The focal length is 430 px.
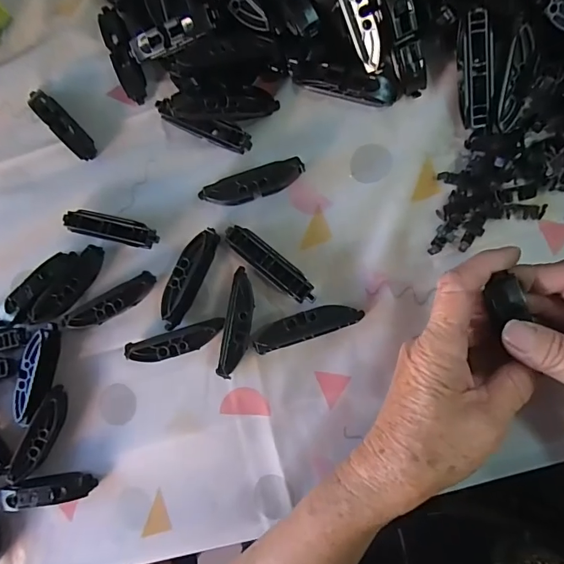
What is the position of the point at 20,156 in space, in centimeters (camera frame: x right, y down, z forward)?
(-22.0, -10.6, 36.6)

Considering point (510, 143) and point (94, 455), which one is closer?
point (510, 143)

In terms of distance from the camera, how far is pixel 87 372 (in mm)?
353

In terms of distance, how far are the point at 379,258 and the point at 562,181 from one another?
0.14m

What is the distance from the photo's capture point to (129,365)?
0.35 m

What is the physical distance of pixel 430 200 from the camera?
1.043 ft

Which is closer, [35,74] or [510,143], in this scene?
[510,143]

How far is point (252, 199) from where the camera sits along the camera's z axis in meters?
0.34

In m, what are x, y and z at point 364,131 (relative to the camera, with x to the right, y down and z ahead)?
(0.063, -0.115, 0.331)

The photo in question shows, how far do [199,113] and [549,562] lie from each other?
1.289ft

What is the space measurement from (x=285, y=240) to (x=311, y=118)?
0.324ft

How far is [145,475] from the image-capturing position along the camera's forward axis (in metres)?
0.34

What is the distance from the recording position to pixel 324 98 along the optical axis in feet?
1.10

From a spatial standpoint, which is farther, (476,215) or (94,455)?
(94,455)

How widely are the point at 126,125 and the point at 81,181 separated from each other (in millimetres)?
59

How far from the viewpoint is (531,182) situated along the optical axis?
1.020ft

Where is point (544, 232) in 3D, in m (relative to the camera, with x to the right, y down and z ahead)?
(0.186, -0.035, 0.308)

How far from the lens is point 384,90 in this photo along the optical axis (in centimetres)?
32.0

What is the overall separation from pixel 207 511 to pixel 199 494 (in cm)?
1.3

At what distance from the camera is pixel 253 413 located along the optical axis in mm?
327

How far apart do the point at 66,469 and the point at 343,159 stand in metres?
0.33
